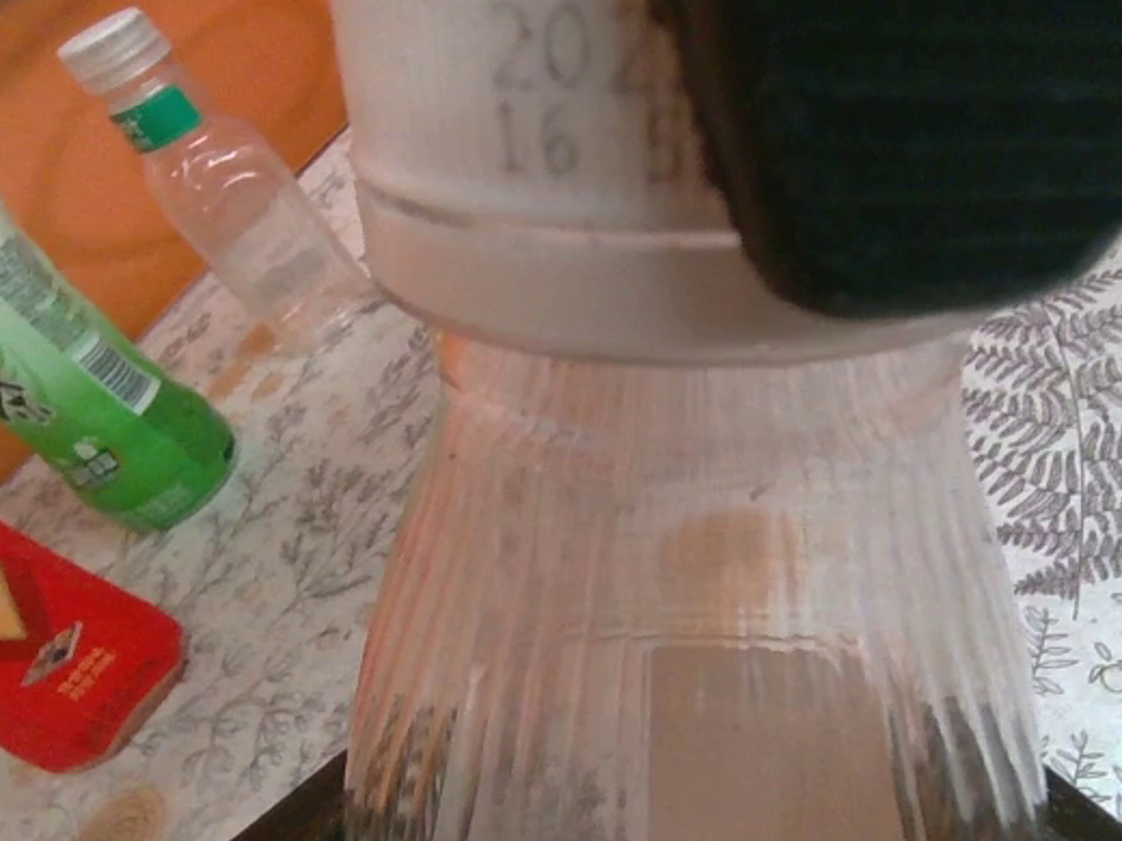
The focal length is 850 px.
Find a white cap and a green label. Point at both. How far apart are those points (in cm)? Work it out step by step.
White cap: pixel (126, 44), depth ≈ 35.0 cm
Green label: pixel (162, 115), depth ≈ 36.7 cm
Gap across the image ≈ 2.4 cm
Depth gap = 36.7 - 35.0 = 1.7 cm
Total distance = √(gap across the image² + depth gap²) = √(2.4² + 1.7²) = 2.9 cm
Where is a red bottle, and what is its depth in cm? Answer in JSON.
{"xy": [63, 695], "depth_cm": 27.5}
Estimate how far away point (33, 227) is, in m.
0.53
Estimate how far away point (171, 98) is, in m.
0.37
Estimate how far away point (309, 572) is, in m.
0.33
